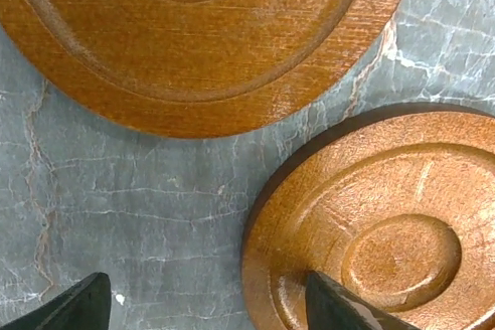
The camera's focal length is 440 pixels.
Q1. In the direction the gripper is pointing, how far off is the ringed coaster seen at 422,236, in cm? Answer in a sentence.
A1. The ringed coaster seen at 422,236 lies ahead of the gripper tips, along the gripper axis, by 1 cm.

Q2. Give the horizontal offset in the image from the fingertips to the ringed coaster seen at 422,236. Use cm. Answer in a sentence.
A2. The side-to-side move that centers the gripper on the ringed coaster seen at 422,236 is 7 cm to the right.

